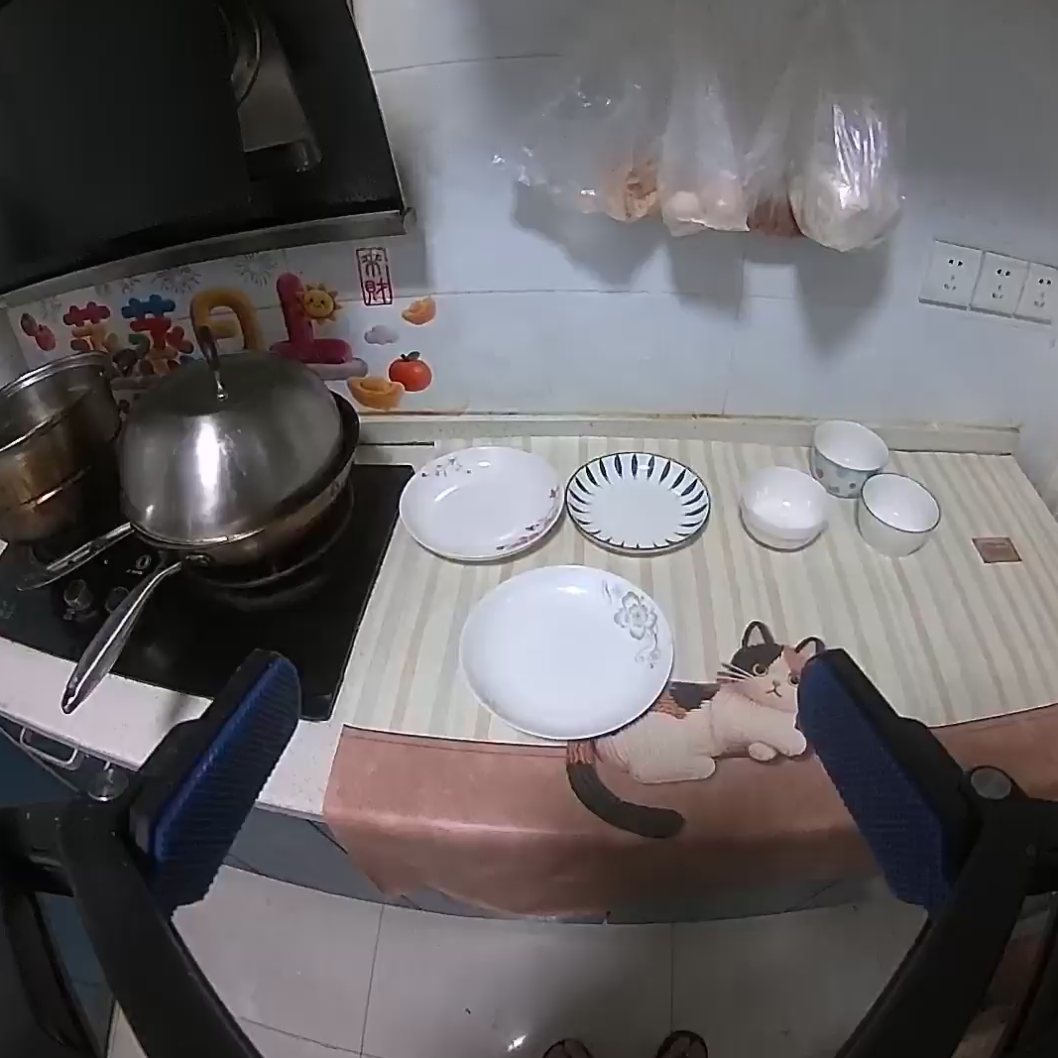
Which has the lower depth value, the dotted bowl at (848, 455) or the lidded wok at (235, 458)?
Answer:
The lidded wok
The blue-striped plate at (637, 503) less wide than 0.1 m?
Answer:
No
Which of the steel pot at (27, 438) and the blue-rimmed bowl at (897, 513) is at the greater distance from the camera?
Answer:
The blue-rimmed bowl
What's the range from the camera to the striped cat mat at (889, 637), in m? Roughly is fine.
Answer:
About 0.62 m
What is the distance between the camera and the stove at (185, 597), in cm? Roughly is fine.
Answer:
About 69 cm
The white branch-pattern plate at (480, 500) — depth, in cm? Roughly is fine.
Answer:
About 83 cm
